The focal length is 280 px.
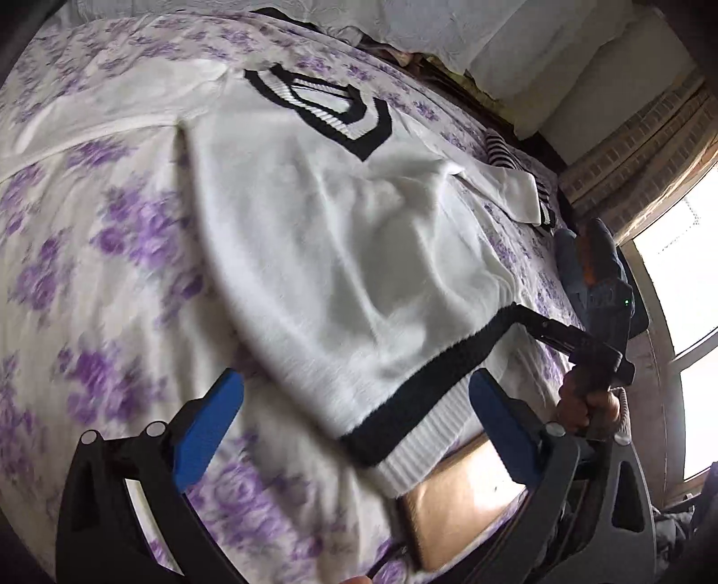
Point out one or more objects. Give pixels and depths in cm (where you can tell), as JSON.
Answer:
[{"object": "window", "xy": [682, 270]}, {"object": "black V-shaped collar", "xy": [332, 108], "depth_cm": 30.5}, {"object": "black band", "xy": [431, 382]}, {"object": "white sweater", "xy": [341, 252], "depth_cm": 19.3}, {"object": "bed", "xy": [112, 252]}]

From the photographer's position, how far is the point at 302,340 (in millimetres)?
153

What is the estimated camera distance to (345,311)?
17.4cm

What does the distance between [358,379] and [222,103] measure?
0.905 feet

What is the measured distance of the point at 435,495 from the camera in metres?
0.135

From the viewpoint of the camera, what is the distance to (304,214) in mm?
192

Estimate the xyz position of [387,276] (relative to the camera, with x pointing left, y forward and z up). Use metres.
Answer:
(-0.024, 0.203, 0.014)

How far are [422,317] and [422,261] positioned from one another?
0.160 feet

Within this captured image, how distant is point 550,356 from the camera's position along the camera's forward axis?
30.3 centimetres

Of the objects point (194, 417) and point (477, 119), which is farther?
point (477, 119)

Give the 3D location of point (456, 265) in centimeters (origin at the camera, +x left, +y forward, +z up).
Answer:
(-9.7, 25.3, 2.8)

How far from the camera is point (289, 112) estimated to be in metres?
0.245

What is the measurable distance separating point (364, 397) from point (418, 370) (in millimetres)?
46

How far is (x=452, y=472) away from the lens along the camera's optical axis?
149 millimetres

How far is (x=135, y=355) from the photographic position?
101mm

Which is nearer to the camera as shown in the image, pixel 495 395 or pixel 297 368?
pixel 495 395

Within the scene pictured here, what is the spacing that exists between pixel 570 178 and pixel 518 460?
0.968 meters

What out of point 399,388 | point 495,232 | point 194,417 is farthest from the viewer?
point 495,232
